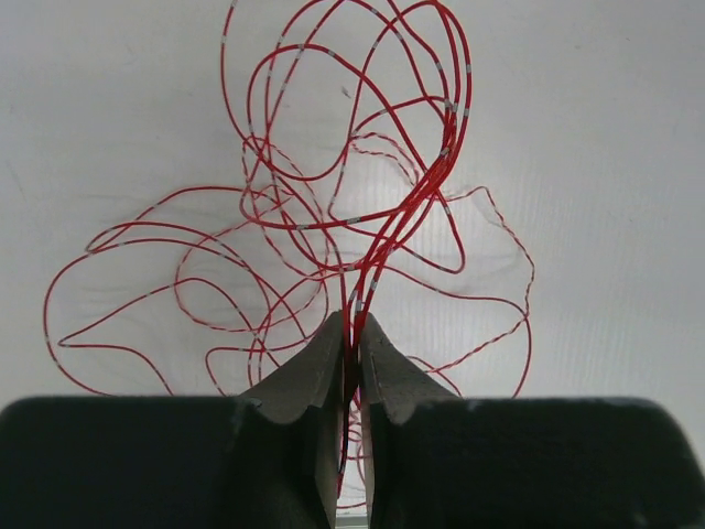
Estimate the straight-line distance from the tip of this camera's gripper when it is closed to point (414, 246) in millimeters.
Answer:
121

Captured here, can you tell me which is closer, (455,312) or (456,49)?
(456,49)

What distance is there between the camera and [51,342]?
0.845 ft

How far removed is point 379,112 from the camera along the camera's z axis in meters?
0.240

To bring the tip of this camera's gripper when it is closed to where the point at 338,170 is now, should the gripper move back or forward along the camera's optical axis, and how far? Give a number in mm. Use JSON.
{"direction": "forward", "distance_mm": 96}

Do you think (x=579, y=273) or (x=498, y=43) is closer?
(x=498, y=43)

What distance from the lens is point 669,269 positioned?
0.885 ft

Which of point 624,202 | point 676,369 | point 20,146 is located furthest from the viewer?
point 676,369

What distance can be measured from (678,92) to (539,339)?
16.9 centimetres

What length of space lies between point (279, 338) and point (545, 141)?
198 millimetres

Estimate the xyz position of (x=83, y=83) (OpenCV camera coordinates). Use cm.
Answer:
(-13.7, -10.2, 22.9)

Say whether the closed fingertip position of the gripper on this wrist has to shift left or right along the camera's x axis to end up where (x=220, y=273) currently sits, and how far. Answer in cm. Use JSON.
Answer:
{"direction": "left", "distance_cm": 6.9}

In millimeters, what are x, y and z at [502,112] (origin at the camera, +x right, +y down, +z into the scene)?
(93, -93, 243)

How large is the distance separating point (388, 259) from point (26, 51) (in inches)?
8.73

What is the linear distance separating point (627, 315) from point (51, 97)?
1.201 ft

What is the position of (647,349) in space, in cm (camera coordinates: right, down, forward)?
(20.7, 5.1, 28.2)

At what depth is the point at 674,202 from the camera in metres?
0.260

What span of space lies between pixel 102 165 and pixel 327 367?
0.209 metres

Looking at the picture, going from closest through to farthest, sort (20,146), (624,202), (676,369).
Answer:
1. (20,146)
2. (624,202)
3. (676,369)

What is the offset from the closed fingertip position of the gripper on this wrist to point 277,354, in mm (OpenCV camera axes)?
(-38, 32, 117)

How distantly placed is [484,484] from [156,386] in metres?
0.273

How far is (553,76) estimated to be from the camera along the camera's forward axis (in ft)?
0.788

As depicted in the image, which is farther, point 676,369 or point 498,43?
point 676,369

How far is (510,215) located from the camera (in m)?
0.256

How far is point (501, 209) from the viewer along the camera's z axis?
25.5 centimetres

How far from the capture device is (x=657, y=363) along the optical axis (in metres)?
0.285

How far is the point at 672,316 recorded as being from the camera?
277mm
